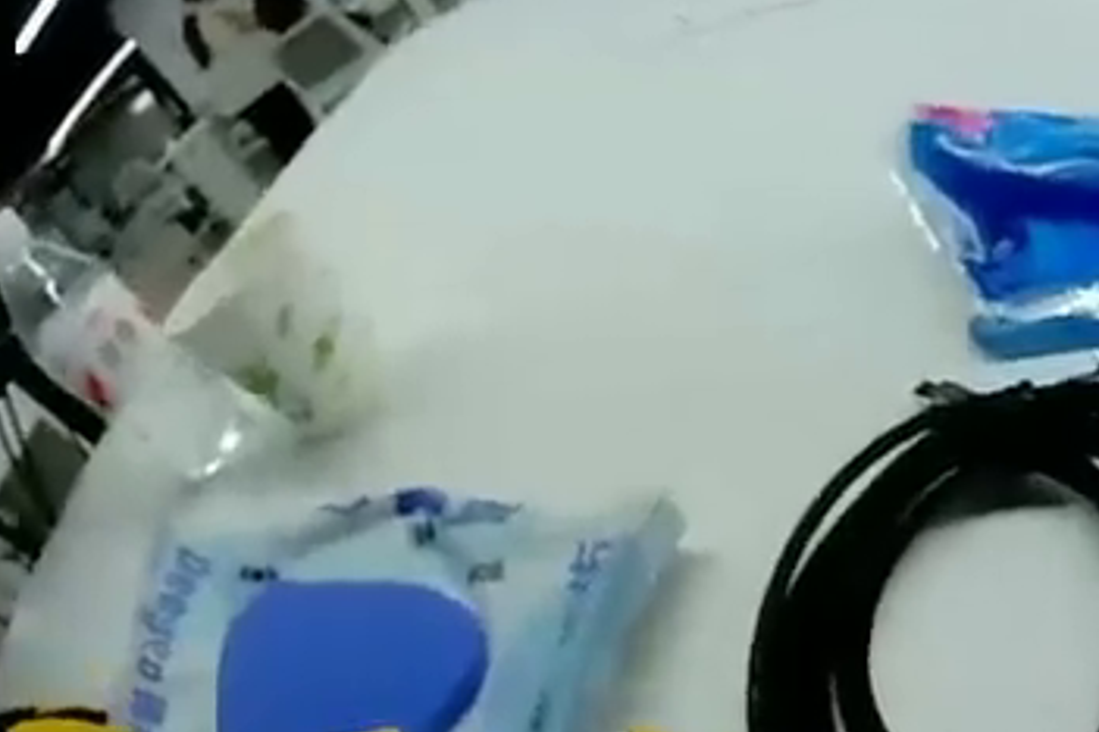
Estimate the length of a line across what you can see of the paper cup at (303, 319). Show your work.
Real size ~ 5.8 cm
Opposite edges: (239, 384), (339, 284)
Apparent size = sqrt((339 - 239)**2 + (384 - 284)**2) = 141 px
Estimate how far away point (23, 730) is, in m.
0.178
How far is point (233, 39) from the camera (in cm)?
252.5
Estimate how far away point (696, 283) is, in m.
0.221
